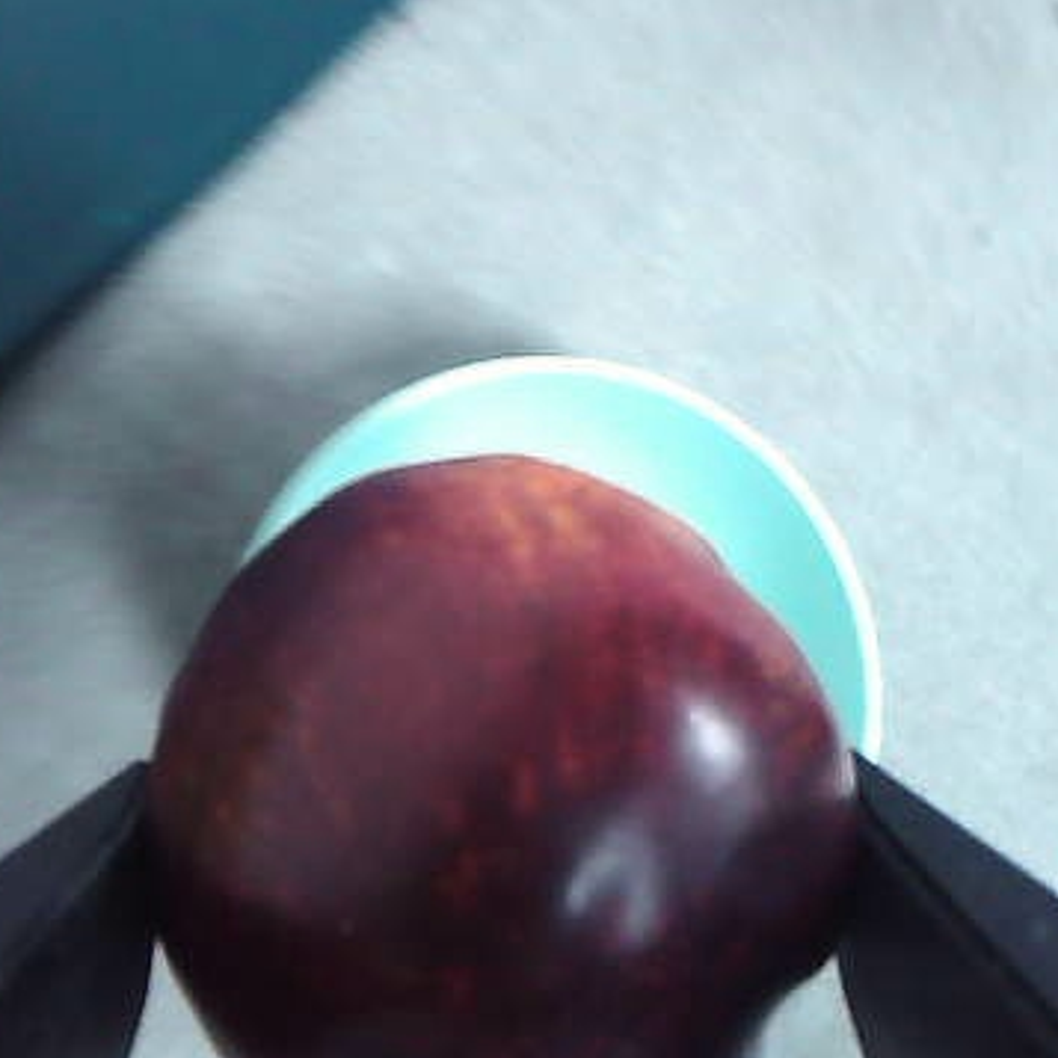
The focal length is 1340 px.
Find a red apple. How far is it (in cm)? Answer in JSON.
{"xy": [499, 780], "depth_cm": 9.7}
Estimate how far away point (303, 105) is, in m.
0.319
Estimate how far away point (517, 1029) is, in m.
0.096
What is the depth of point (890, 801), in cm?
10.9
